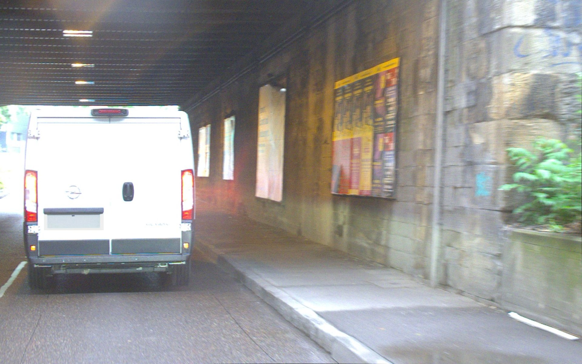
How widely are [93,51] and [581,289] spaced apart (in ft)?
69.8

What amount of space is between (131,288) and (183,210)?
1072mm

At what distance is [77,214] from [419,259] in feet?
13.4

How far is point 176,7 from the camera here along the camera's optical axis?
20551mm

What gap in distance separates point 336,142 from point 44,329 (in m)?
7.88

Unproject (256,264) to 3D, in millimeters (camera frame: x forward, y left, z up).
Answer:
(15258, 478, -1257)

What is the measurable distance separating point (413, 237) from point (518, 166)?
10.5 feet

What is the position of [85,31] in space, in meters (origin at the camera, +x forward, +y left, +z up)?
(23.20, 4.53, 3.25)

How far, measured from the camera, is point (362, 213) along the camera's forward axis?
15436mm

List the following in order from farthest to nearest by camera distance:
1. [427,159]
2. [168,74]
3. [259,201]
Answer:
1. [168,74]
2. [259,201]
3. [427,159]

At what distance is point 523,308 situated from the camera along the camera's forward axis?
9435 millimetres

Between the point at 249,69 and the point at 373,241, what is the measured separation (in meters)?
14.7

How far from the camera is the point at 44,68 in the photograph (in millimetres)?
31821

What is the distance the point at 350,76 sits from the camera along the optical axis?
1656 cm

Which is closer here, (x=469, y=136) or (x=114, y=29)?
(x=469, y=136)

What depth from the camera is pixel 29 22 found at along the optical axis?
21538 mm

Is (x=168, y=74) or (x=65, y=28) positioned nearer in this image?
(x=65, y=28)

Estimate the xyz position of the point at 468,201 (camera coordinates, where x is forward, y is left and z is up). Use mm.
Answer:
(10911, -1881, -241)

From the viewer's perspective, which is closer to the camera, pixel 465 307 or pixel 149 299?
pixel 465 307

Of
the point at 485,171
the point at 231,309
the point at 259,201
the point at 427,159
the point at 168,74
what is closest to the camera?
the point at 485,171

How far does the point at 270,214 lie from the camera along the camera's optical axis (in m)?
24.0

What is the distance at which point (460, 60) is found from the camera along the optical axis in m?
11.3

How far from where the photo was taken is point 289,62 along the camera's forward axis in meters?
22.1
